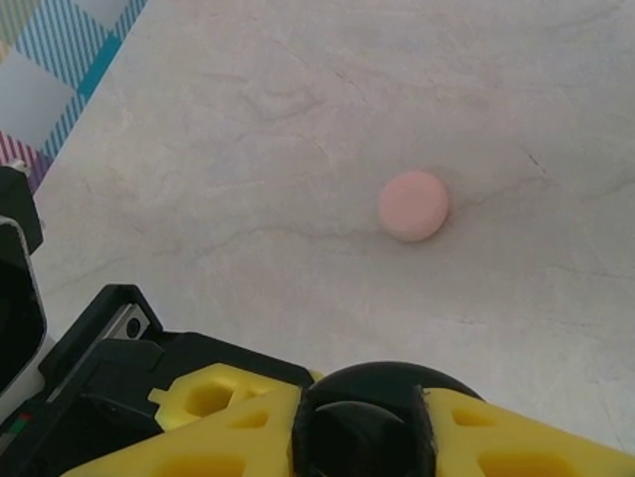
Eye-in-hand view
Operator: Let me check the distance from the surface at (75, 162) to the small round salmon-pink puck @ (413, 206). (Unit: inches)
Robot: Somewhere around 16.4 in.
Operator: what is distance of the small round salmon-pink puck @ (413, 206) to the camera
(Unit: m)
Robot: 0.379 m.
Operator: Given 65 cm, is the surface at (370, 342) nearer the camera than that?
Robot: Yes
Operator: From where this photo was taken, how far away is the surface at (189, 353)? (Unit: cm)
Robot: 15.2 cm, roughly.
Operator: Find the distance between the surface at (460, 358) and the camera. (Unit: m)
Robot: 0.348 m.
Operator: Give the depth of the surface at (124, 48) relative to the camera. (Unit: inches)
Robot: Roughly 26.3 in.
